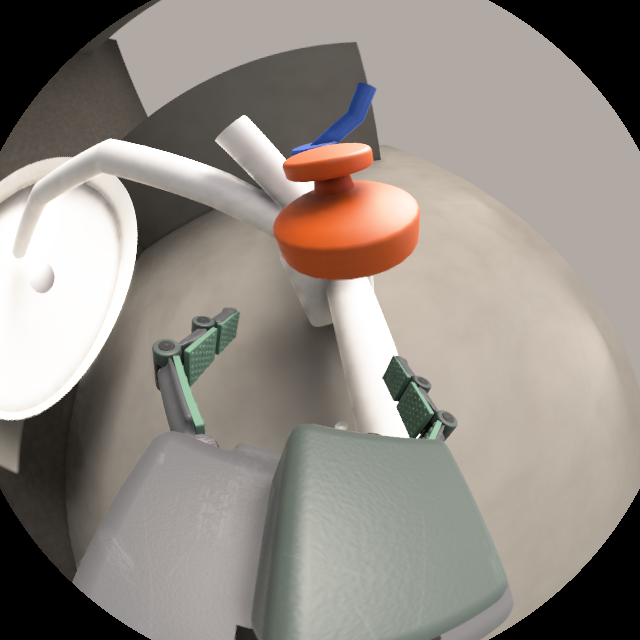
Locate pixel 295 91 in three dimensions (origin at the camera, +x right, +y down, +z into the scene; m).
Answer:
(-0.145, -1.355, 0.774)

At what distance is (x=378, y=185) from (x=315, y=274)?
91 mm

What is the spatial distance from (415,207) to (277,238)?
0.095m

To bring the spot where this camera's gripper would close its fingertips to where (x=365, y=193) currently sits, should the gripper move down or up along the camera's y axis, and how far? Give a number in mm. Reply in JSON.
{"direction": "up", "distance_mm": 115}

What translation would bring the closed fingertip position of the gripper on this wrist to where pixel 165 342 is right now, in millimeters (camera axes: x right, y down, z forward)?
(-74, -12, -80)

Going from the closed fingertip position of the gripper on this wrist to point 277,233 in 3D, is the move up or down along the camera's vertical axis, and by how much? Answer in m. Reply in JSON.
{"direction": "up", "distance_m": 0.082}

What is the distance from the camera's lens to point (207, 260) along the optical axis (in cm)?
84.0

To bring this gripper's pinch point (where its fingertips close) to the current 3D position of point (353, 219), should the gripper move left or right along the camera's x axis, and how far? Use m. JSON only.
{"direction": "right", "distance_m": 0.024}

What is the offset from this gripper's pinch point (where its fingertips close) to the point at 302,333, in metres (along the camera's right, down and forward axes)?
(-0.036, 0.008, 0.324)

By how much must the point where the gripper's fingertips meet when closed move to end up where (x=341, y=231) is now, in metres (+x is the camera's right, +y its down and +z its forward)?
(0.016, -0.072, -0.056)

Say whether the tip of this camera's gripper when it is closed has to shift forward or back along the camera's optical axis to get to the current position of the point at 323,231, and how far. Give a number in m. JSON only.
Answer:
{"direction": "back", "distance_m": 0.053}

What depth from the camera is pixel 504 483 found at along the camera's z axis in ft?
0.664

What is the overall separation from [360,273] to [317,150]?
11.4 cm

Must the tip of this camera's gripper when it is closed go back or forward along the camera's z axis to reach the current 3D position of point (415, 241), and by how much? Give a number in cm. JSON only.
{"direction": "back", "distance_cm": 4.2}

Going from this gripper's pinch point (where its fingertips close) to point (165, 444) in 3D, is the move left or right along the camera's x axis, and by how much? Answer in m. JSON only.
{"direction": "left", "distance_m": 0.030}

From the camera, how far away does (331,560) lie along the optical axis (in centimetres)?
1.2

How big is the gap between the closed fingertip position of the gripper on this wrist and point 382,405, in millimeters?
104

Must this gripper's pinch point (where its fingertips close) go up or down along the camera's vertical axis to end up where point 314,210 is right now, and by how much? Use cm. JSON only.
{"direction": "up", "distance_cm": 9.8}

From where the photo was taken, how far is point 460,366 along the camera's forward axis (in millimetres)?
358

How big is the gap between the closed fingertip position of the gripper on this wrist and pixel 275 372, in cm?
30.9
